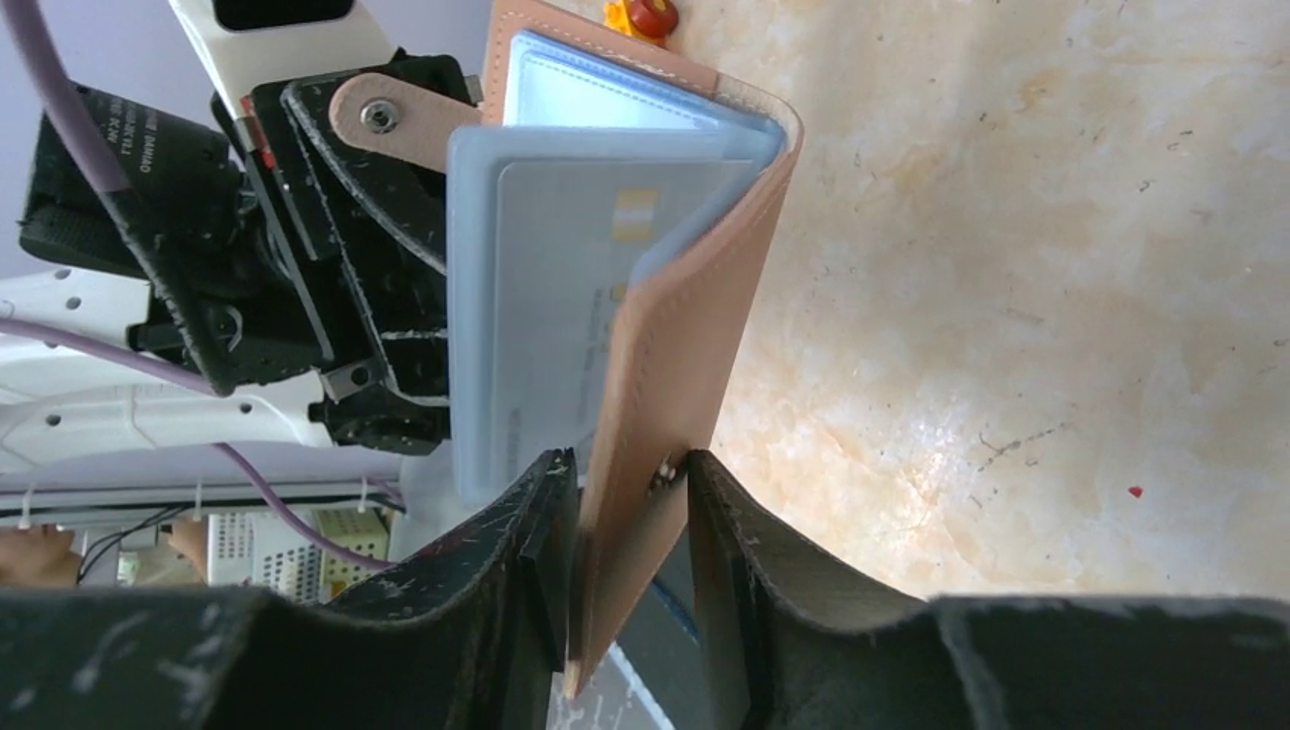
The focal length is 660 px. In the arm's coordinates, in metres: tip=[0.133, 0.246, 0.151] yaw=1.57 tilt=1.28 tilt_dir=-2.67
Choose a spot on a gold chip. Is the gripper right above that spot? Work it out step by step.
Gold chip: pixel (633, 216)
Where the gripper would land: (976, 463)
Offset right in the image ≈ 0.028 m, after correcting for the viewing angle (in raw pixels, the point is left of the landing spot)
Offset up in the image ≈ 0.044 m
Image right, in the arm's axes = (cos(yaw), sin(yaw)) = (cos(1.57), sin(1.57)) = (0.001, 1.000)
Image up, in the arm's axes = (-sin(yaw), cos(yaw)) = (-1.000, 0.001)
Move = offset right * image right + offset up * image up = 0.028 * (0.001, 1.000) + 0.044 * (-1.000, 0.001) = (-0.044, 0.028) m
New position = tip + move = (0.133, 0.246) + (-0.044, 0.028) = (0.089, 0.274) m
Length of the move = sqrt((-0.044)^2 + 0.028^2) = 0.052 m
Lined up (within 0.02 m)? 0.052 >= 0.02, so no
